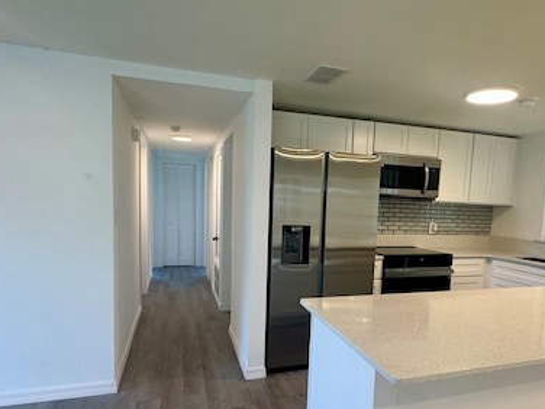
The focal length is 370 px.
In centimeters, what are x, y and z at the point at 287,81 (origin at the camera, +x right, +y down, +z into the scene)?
(13, -88, 284)

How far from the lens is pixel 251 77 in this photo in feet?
9.26

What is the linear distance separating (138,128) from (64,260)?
2.04m

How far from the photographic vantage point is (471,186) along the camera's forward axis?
404 centimetres

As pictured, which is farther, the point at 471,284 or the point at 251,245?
the point at 471,284

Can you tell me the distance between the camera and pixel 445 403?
45.6 inches

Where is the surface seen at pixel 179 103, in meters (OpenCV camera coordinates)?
(-0.76, -0.82, 3.31)

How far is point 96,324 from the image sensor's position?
2.59 m

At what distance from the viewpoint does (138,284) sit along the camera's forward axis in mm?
4425

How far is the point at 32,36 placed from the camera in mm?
2353

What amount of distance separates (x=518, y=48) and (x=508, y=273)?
2495 millimetres

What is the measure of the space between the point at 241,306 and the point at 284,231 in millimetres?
811

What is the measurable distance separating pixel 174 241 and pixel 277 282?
4.94 meters

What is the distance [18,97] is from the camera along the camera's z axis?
2.50 metres

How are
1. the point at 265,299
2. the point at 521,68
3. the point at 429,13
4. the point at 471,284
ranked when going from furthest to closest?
the point at 471,284
the point at 265,299
the point at 521,68
the point at 429,13

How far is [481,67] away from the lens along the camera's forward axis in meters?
2.30

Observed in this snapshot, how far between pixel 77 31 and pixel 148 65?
0.53 meters

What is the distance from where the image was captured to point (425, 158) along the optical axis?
12.3 feet

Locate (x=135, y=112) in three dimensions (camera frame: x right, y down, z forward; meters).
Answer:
(-1.24, -0.82, 3.69)

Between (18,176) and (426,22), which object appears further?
(18,176)

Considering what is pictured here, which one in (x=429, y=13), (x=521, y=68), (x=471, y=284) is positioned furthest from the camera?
(x=471, y=284)

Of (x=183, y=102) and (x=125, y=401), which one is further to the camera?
(x=183, y=102)

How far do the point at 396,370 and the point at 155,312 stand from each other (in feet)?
13.3
